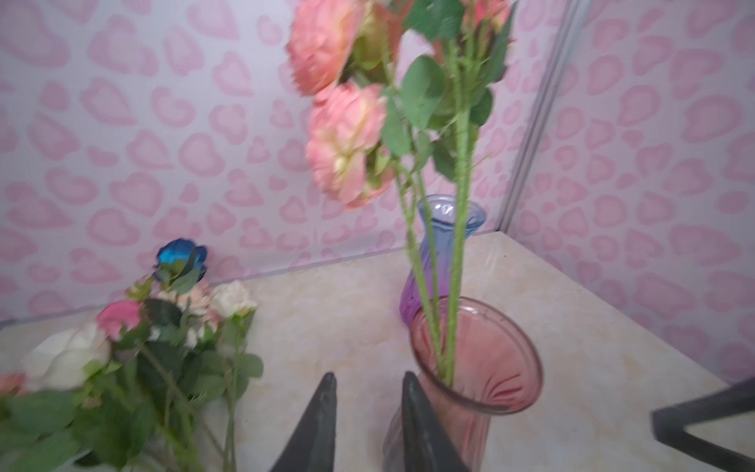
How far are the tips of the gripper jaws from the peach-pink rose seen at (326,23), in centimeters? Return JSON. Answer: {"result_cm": 17.4}
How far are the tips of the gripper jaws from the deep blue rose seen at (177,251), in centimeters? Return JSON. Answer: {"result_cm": 42.5}
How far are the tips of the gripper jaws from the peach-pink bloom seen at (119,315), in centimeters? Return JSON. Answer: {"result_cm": 39.6}
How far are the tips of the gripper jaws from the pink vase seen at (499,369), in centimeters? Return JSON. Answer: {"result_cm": 17.6}
